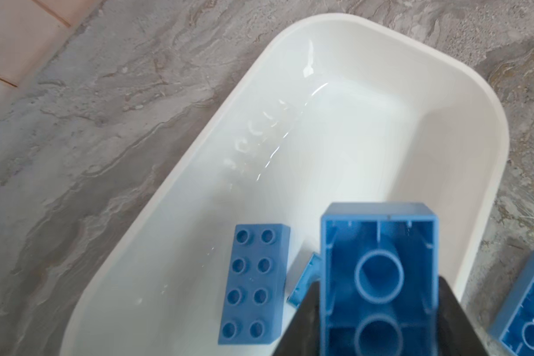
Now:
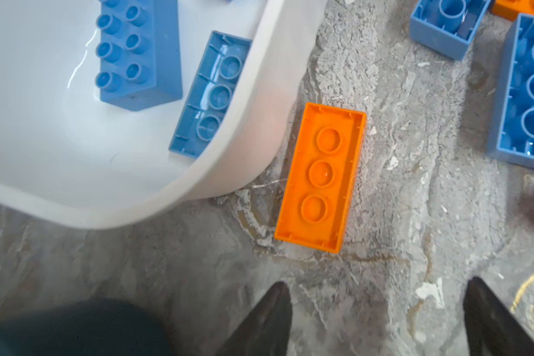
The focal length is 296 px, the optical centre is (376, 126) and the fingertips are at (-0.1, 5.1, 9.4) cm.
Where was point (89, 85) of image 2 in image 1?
[212, 324]
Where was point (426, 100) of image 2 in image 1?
out of view
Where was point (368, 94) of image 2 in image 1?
out of view
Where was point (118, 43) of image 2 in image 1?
[247, 295]
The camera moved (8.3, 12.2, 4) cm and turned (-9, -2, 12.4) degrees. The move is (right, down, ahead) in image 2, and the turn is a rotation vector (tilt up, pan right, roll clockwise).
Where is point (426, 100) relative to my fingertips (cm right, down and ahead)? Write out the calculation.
In image 1: out of view, so can't triangulate
Depth by eye: about 16.1 cm
Right of the camera = (x - centre x) * depth / focal length = (426 - 376) * 16.1 / 296 = 2.7 cm
Down from the camera = (y - centre y) * depth / focal length = (100 - 126) * 16.1 / 296 = -1.4 cm
From the fingertips = (right, down, depth) - fingertips = (2.7, -1.4, 16.1) - (-0.1, 5.1, 9.4) = (2.8, -6.5, 6.7) cm
If I closed now, would that point be between the fingertips? no
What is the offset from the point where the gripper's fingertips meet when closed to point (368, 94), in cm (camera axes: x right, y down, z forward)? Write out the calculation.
In image 1: out of view, so can't triangulate
Depth by eye: about 16.4 cm
Right of the camera = (x - centre x) * depth / focal length = (368 - 376) * 16.4 / 296 = -0.4 cm
Down from the camera = (y - centre y) * depth / focal length = (94 - 126) * 16.4 / 296 = -1.8 cm
From the fingertips = (right, down, depth) - fingertips = (-0.4, -1.8, 16.4) - (-0.1, 5.1, 9.4) = (-0.3, -6.9, 7.0) cm
If I closed now, would that point be between the fingertips? no
